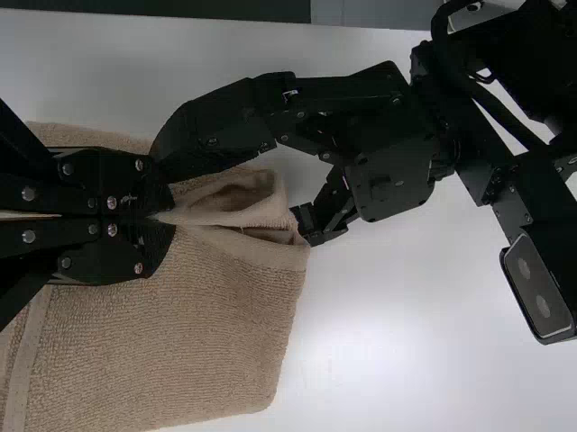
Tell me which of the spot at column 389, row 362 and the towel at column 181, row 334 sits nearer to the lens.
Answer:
towel at column 181, row 334
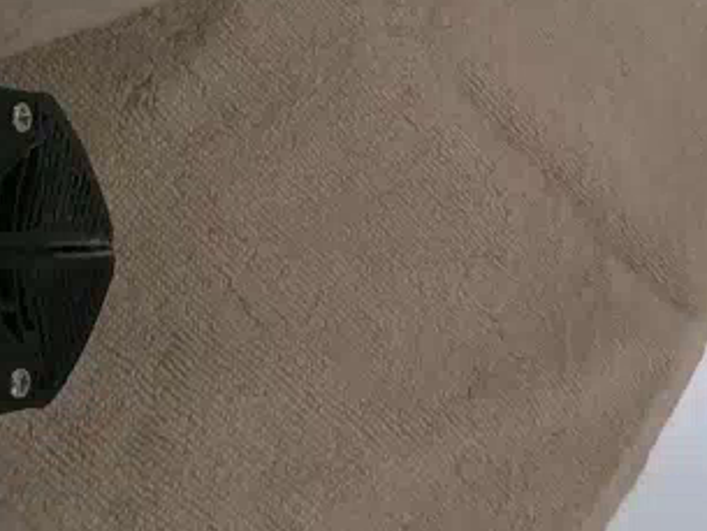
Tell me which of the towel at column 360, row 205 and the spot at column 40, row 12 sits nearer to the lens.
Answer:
spot at column 40, row 12
